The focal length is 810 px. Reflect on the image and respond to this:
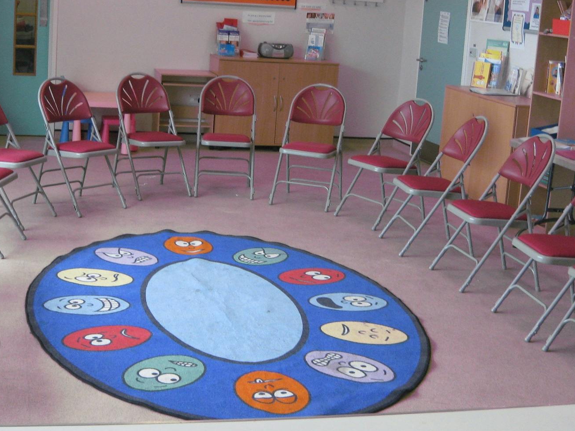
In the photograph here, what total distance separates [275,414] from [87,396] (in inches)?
30.8

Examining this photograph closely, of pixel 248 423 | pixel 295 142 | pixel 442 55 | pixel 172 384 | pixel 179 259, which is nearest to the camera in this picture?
pixel 248 423

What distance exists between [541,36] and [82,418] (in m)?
4.58

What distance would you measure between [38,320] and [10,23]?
201 inches

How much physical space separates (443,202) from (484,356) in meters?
1.67

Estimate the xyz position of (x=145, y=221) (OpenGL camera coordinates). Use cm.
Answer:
(-103, -4, -583)

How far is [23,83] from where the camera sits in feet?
27.5

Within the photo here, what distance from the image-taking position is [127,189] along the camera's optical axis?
22.0 ft

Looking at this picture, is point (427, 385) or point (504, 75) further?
point (504, 75)

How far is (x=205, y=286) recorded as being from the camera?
15.3ft

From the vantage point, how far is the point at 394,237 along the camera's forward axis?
233 inches

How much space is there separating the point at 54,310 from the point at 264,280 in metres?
1.26

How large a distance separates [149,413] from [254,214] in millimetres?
3077

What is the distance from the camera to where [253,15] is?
875 centimetres

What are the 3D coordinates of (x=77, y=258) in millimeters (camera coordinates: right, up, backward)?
(-1293, -268, -4952)

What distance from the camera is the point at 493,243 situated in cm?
491

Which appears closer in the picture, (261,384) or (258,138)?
(261,384)

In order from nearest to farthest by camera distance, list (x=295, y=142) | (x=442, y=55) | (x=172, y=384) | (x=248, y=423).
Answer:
1. (x=248, y=423)
2. (x=172, y=384)
3. (x=295, y=142)
4. (x=442, y=55)

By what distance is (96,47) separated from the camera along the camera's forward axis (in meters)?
8.38

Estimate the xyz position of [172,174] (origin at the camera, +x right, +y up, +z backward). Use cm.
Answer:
(-104, 37, -731)

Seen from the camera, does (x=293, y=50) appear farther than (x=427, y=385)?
Yes

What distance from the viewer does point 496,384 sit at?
381cm

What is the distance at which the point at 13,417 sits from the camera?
3.16m
